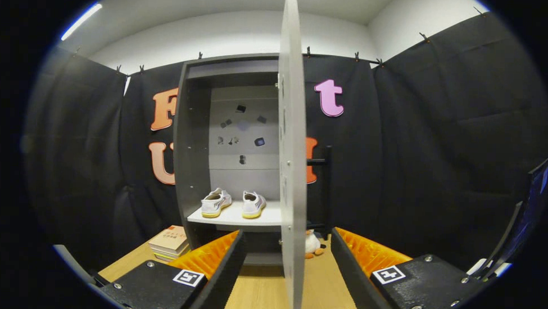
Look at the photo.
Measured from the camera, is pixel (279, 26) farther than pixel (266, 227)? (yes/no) yes
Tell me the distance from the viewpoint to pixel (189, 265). ~84 mm
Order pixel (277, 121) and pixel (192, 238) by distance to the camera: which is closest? pixel (192, 238)
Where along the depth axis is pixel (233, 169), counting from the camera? ~803 mm
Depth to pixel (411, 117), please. ~786 mm
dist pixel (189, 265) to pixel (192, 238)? ~576 mm
